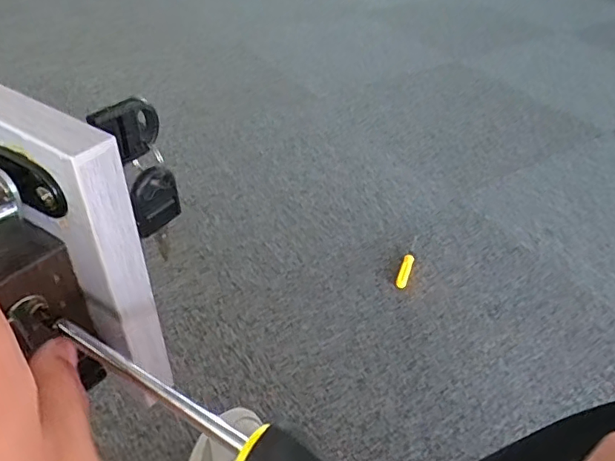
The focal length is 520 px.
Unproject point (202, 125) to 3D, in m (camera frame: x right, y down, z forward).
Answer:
(-0.254, -0.255, 1.258)

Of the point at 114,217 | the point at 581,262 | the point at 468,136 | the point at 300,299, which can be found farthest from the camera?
the point at 468,136

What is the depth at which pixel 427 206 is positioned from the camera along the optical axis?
1013mm

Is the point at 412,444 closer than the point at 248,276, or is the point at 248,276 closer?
the point at 412,444

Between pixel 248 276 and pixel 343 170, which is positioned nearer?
pixel 248 276

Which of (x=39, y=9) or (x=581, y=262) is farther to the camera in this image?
(x=39, y=9)

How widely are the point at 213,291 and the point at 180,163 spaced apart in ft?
1.321

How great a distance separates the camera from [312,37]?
5.943ft

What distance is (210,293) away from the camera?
828 millimetres

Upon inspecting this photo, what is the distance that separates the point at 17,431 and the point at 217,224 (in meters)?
0.854

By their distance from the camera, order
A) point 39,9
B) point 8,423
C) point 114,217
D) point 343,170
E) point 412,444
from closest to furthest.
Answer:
point 8,423, point 114,217, point 412,444, point 343,170, point 39,9

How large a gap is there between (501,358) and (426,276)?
183 millimetres

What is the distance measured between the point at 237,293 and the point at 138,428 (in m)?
0.254

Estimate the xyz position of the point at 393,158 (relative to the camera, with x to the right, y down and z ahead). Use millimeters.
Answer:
(193, -161, 1164)

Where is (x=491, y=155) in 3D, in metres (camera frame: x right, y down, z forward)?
(0.418, -0.171, 1.175)

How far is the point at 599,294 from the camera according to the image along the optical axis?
850 millimetres

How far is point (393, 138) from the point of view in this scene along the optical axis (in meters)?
1.250

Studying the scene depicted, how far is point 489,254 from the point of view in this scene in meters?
0.917

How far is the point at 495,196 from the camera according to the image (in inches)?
41.54

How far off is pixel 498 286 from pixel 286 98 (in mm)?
757

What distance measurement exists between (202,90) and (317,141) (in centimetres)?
42.7

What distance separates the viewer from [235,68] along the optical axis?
1557 mm

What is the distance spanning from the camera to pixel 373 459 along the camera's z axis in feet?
2.043
